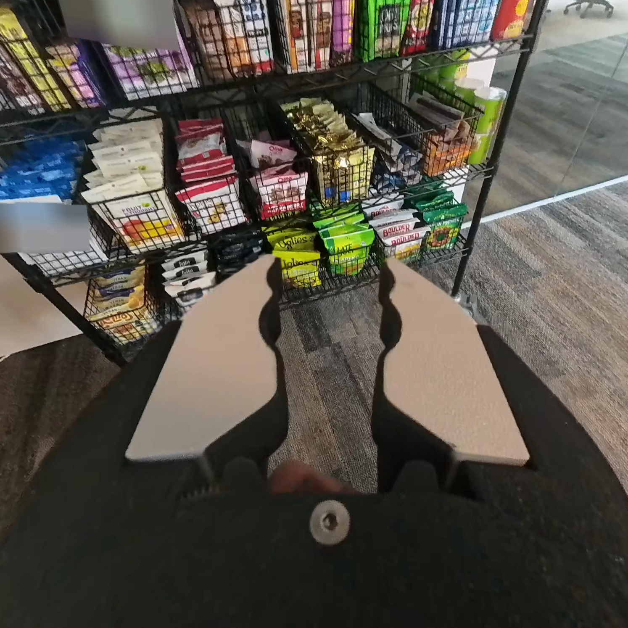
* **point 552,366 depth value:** 127.3 cm
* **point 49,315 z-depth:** 151.5 cm
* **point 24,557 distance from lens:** 5.4 cm
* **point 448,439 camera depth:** 6.5 cm
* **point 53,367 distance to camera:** 154.7 cm
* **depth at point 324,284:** 111.6 cm
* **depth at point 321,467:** 117.2 cm
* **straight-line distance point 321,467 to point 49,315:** 128.8 cm
